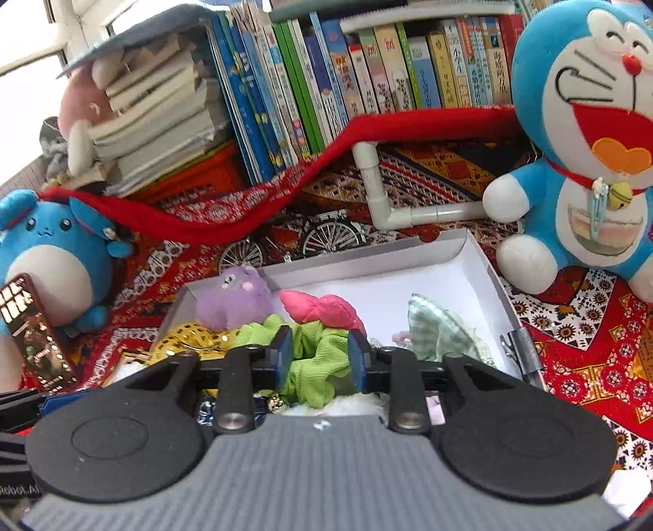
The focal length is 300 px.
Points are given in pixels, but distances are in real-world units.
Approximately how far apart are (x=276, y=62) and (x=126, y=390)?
12.84 inches

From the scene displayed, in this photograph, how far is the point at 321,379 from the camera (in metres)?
0.169

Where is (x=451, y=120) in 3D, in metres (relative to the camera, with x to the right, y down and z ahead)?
(0.124, -0.135, 0.253)

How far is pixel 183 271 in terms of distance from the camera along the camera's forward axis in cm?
39.0

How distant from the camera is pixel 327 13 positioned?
248mm

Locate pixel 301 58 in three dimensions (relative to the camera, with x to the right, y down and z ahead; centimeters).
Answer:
(-2.4, -22.2, 28.2)

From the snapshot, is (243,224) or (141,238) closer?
(243,224)

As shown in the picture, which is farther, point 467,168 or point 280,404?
point 467,168

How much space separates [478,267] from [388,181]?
0.154m

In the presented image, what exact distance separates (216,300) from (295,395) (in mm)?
136

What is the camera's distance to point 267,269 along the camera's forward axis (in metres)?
0.296

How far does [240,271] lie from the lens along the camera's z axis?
282 mm

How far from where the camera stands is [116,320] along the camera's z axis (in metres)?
0.362

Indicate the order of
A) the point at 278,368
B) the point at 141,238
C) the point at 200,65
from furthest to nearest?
the point at 141,238, the point at 200,65, the point at 278,368

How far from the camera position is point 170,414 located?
0.054 meters

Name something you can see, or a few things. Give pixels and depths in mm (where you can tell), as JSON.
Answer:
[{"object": "green scrunchie", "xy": [315, 359], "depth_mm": 182}, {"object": "big blue-and-white cartoon cat plush", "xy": [592, 155]}]

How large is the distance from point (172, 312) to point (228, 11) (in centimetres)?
32.3

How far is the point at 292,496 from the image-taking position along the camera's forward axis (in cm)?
3.7
